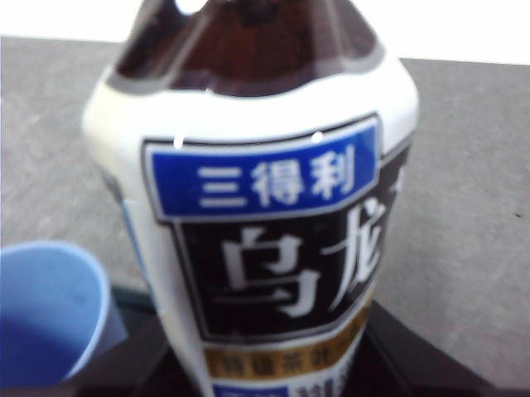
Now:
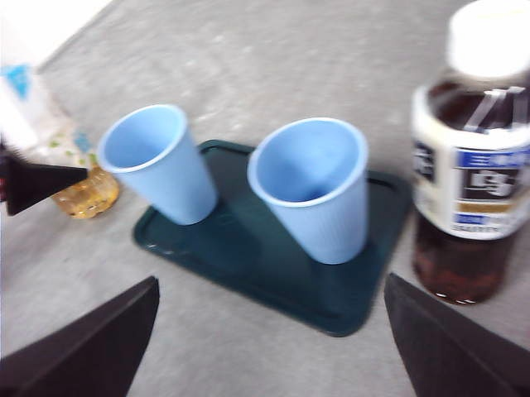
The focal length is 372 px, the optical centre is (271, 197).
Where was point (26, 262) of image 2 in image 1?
out of view
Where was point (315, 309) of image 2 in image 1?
out of view
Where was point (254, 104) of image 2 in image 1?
[26, 200]
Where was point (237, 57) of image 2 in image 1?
[18, 136]
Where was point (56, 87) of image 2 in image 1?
out of view
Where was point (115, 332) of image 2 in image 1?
on the gripper
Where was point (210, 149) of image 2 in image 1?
out of view
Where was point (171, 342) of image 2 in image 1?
out of view
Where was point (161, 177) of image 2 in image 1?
out of view
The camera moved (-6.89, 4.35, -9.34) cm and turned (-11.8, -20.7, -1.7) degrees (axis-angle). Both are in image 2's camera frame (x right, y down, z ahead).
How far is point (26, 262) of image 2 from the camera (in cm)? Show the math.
Match in image 1: out of view, so can't triangulate
Depth ≈ 44.0 cm
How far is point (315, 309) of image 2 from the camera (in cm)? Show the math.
Match in image 1: out of view, so can't triangulate
Depth ≈ 30.4 cm
